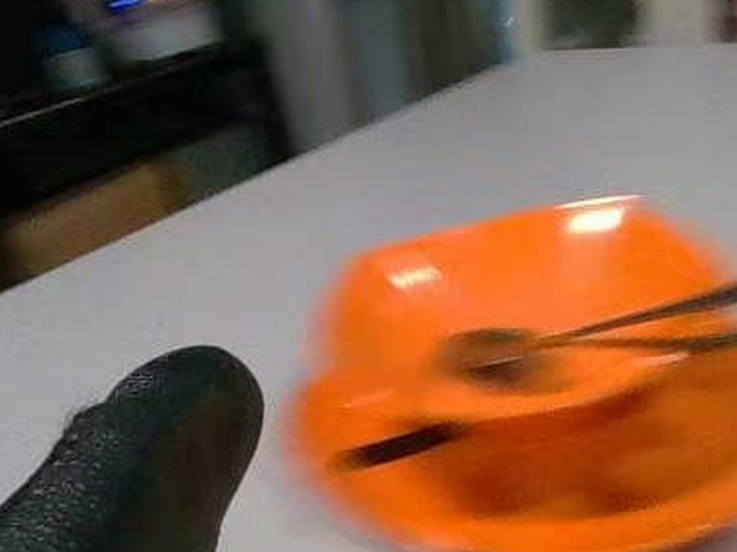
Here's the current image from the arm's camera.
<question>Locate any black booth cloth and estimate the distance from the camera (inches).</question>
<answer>I can't tell, because I don't see any black booth cloth.</answer>
